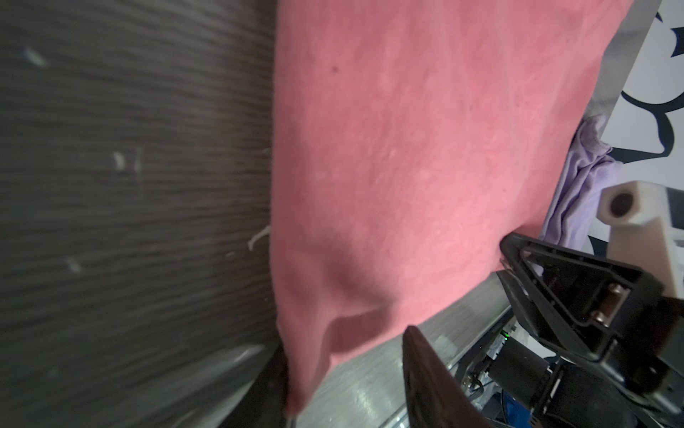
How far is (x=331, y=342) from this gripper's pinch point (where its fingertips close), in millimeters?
7

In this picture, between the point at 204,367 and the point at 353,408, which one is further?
the point at 353,408

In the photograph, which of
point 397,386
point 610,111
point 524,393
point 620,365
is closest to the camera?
point 620,365

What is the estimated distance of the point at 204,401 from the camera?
7.8 centimetres

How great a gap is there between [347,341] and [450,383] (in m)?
0.047

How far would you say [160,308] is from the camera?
60mm

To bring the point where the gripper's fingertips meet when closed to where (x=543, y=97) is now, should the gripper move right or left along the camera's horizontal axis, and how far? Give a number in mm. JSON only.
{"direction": "right", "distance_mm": 86}

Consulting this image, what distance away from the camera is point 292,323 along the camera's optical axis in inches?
3.03

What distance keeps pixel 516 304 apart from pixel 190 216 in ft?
0.730

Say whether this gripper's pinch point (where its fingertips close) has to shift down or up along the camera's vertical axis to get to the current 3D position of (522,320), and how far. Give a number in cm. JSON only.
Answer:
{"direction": "down", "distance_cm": 3.3}

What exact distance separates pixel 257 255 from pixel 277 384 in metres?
0.034

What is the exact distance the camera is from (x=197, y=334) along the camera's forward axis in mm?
69

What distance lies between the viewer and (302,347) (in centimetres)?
7.9

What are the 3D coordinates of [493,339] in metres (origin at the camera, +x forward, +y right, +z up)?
(0.319, 0.191, -0.167)

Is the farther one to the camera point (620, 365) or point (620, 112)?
point (620, 112)

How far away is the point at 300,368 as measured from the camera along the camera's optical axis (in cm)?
7.9

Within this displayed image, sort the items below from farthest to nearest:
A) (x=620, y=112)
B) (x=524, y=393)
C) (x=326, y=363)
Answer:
(x=620, y=112) → (x=524, y=393) → (x=326, y=363)

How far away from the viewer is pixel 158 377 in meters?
0.066

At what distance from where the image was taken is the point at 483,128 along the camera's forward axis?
0.080 metres

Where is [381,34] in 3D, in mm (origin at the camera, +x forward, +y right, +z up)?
(51, 6, 34)

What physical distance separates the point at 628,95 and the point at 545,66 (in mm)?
576

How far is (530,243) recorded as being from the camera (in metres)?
0.167

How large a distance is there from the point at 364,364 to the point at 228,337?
3.62 inches

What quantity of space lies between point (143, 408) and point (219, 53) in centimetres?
9.0

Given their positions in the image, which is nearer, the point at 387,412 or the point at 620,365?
the point at 620,365

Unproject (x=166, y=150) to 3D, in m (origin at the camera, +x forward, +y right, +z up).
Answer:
(0.051, -0.039, 0.011)

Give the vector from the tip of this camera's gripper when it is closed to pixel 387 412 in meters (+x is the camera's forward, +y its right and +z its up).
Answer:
(0.097, 0.030, -0.104)
